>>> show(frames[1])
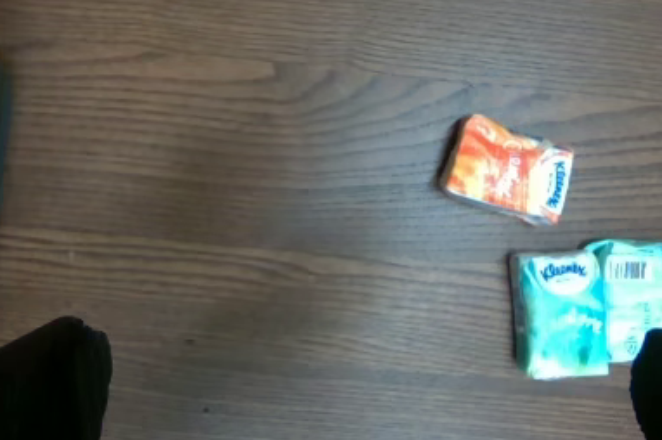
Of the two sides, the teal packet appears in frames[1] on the right.
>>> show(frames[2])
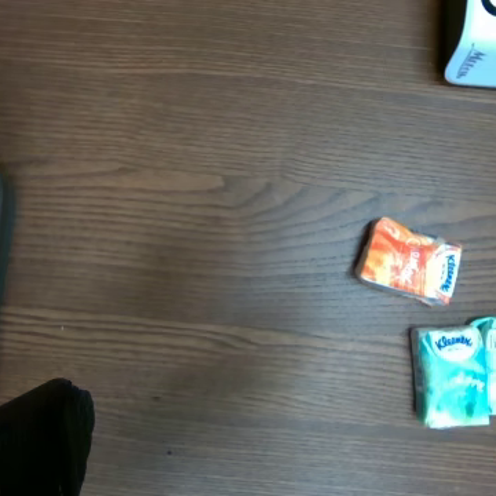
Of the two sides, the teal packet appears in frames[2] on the right.
